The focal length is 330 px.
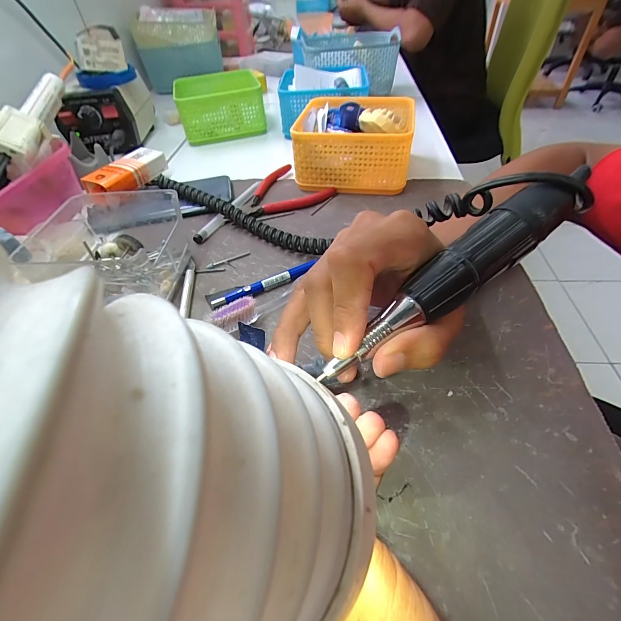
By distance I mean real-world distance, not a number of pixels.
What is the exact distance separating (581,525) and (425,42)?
1.302 m

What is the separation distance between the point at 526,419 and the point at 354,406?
0.121 meters

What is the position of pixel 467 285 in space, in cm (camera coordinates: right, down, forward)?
(7.5, -1.2, 15.7)

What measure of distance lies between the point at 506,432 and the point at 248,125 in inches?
20.79

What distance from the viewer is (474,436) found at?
0.188m

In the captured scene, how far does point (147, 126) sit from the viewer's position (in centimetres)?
57.2

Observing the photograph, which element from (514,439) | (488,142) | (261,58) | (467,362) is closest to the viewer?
(514,439)

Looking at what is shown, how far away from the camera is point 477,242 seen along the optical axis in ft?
0.519

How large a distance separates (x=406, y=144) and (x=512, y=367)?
0.787 ft

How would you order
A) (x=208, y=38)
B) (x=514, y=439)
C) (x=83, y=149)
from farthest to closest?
(x=208, y=38)
(x=83, y=149)
(x=514, y=439)

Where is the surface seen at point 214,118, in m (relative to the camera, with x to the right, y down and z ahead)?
(-0.143, -0.287, 0.493)

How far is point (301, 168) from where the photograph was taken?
373 millimetres

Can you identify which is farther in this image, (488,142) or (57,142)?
(488,142)

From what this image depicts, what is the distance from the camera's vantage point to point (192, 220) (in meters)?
0.366

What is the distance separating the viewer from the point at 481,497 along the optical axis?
168 millimetres

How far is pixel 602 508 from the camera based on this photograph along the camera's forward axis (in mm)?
162

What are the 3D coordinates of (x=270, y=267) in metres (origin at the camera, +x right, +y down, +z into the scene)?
(-0.036, -0.039, 0.300)

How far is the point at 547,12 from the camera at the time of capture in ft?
2.995

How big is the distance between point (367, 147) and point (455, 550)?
1.108ft

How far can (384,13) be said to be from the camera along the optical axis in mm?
962

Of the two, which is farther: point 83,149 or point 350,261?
point 83,149

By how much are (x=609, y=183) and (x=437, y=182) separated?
159 millimetres

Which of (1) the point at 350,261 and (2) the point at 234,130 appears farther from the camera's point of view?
(2) the point at 234,130
